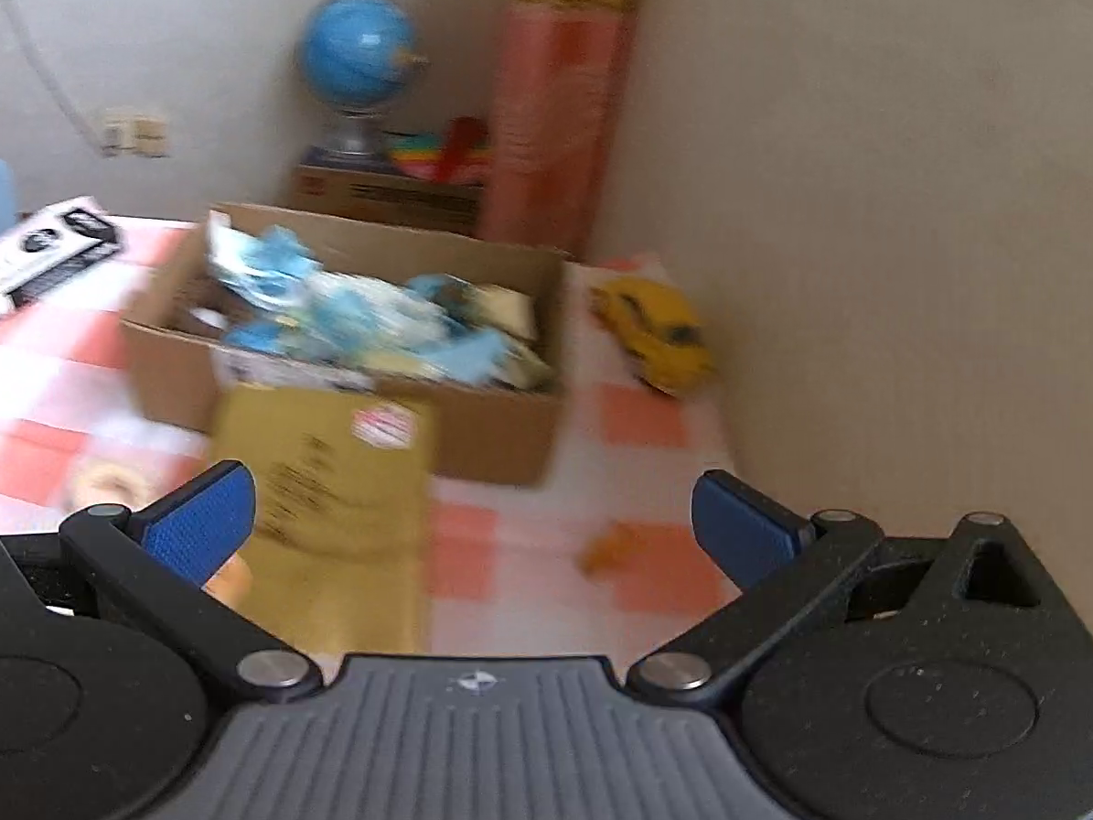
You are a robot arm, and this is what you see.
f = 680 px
[request] I'd like to know the width of the yellow toy car. Measure in millimeters. A rough figure will do.
[reply] 52
[request] which one closer to camera, the yellow toy car or the checkered cloth?
[reply] checkered cloth
